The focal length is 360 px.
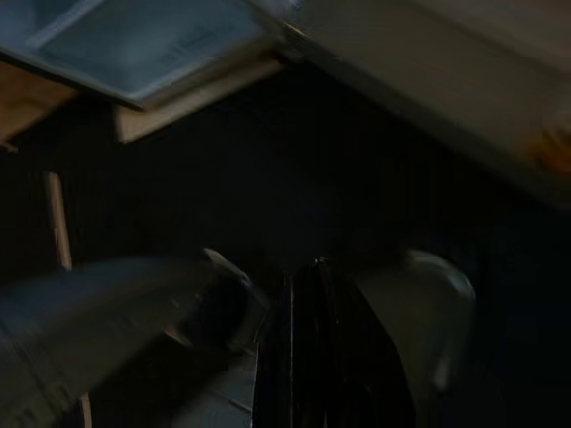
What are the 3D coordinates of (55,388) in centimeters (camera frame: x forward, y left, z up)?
(23.5, 15.0, -11.6)

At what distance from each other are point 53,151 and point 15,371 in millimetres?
920

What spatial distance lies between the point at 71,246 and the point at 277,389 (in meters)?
0.992

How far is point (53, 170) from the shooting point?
3.125 feet

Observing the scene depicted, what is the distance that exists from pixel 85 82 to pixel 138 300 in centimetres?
55.0

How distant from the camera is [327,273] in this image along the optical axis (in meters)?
0.097

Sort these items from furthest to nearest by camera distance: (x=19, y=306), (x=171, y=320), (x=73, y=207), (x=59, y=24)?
(x=73, y=207), (x=59, y=24), (x=171, y=320), (x=19, y=306)

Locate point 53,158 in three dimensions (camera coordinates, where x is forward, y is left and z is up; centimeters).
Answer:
(96.1, 62.1, 13.8)

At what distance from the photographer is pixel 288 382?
6.9 centimetres

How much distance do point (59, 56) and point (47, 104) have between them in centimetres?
43.3

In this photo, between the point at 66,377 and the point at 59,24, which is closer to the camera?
the point at 66,377

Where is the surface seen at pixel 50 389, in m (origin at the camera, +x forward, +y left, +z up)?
(0.232, 0.151, -0.115)

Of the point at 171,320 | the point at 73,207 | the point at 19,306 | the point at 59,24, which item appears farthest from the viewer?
the point at 73,207

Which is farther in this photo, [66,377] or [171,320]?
[171,320]

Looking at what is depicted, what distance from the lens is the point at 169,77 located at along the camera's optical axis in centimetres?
72.6

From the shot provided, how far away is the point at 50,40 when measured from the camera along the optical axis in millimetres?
542

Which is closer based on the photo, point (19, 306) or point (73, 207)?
point (19, 306)

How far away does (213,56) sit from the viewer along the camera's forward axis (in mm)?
694

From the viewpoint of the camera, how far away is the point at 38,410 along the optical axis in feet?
0.740

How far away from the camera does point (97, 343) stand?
0.262m

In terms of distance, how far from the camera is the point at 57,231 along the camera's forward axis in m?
0.877

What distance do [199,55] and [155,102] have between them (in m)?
0.168

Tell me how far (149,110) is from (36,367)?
699mm
